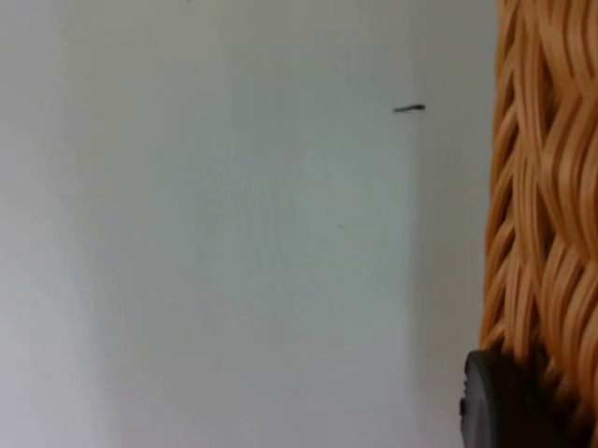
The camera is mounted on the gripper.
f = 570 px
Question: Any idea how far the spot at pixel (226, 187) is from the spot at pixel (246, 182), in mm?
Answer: Straight line: 8 mm.

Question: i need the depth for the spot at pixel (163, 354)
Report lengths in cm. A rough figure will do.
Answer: Looks like 23 cm.

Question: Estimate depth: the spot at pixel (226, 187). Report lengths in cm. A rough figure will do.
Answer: Approximately 22 cm.

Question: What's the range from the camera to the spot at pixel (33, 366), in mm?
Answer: Around 219 mm.

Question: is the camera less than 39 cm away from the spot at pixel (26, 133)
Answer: yes

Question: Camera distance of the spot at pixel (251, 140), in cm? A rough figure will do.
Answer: That's 22 cm.

